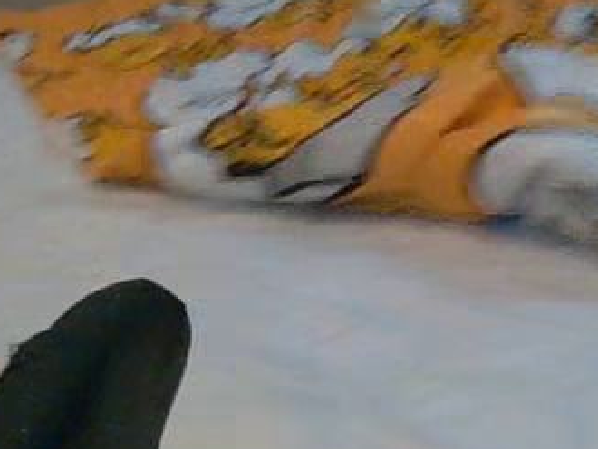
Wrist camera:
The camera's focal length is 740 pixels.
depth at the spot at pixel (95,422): 7 centimeters
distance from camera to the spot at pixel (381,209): 52 centimeters
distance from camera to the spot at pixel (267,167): 52 centimeters
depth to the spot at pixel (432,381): 38 centimeters
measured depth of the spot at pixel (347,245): 50 centimeters
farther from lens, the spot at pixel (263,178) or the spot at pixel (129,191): the spot at pixel (129,191)
